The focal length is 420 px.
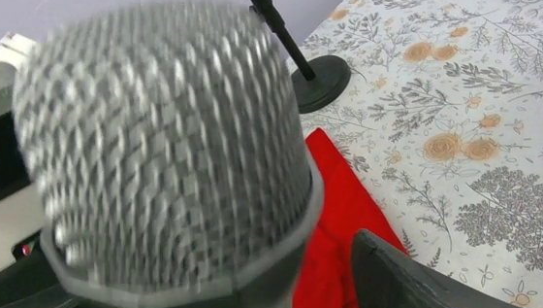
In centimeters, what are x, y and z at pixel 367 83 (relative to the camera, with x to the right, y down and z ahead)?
(13.6, -9.9, 60.9)

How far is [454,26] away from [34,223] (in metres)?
0.585

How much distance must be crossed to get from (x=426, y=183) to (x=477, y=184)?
0.166ft

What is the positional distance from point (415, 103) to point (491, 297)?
0.479 metres

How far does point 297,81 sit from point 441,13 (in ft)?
0.747

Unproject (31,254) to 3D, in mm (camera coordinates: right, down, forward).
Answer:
(-84, 35, 141)

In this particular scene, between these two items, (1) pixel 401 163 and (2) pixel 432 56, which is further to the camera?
(2) pixel 432 56

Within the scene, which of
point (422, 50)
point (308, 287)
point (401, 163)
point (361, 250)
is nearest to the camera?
point (361, 250)

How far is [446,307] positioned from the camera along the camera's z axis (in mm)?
77

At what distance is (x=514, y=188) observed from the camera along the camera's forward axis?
396mm

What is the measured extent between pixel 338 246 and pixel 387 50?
13.31 inches

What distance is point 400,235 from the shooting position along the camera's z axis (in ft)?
1.396

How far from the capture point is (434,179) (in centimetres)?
44.8

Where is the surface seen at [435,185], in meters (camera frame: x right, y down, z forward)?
(0.172, 0.033, 0.442)

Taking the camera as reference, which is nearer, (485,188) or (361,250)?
(361,250)

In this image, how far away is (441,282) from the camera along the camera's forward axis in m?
0.094

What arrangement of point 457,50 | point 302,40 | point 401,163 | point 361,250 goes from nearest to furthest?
point 361,250 → point 401,163 → point 457,50 → point 302,40

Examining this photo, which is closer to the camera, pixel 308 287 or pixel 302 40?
pixel 308 287

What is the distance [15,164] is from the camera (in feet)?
0.468

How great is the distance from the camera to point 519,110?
448 mm

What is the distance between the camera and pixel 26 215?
0.153 meters

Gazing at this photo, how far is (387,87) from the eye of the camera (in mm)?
581

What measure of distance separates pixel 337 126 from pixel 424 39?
6.92 inches
